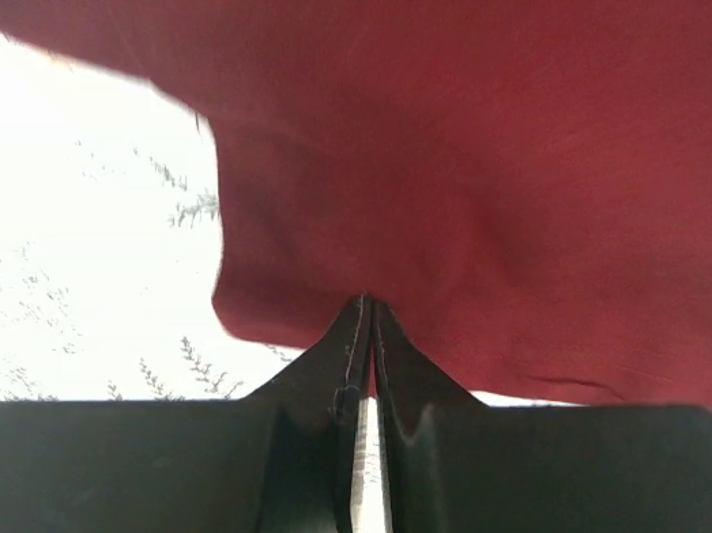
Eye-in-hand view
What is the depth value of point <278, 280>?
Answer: Roughly 6 inches
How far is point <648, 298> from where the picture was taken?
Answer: Roughly 6 inches
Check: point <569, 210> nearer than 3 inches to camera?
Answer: No
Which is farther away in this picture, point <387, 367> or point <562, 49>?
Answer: Point <562, 49>
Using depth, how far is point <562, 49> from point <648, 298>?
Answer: Roughly 3 inches
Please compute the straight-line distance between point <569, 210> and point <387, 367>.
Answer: Roughly 3 inches
